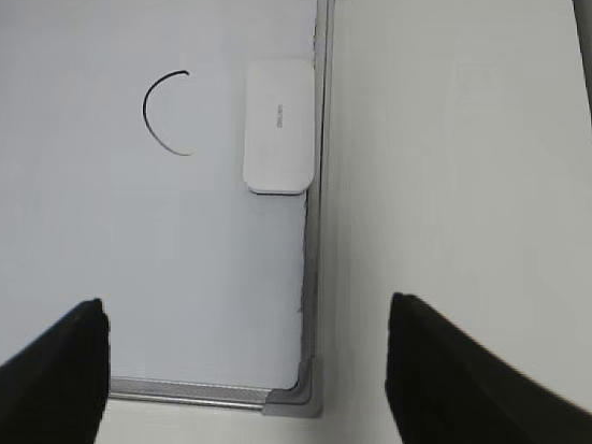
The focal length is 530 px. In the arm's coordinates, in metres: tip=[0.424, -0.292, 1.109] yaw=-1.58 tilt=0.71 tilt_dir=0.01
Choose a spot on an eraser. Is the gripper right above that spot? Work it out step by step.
Eraser: at (278, 126)
Where the gripper would land: (246, 363)
Gap right in the picture ~ 0.032 m
Gap up in the picture ~ 0.210 m
Picture right, in the arm's axes = (cos(yaw), sin(yaw)) = (cos(-1.58), sin(-1.58)) = (-0.009, -1.000)
Picture up, in the arm's axes = (-sin(yaw), cos(yaw)) = (1.000, -0.009)
Move = gap right * picture right + gap up * picture up = 0.032 * (-0.009, -1.000) + 0.210 * (1.000, -0.009) = (0.210, -0.034) m
New position = tip + move = (0.424, -0.292) + (0.210, -0.034) = (0.634, -0.326) m
Length of the move = sqrt(0.210**2 + (-0.034)**2) = 0.213 m
Lined up (within 0.02 m)? 0.213 >= 0.02, so no
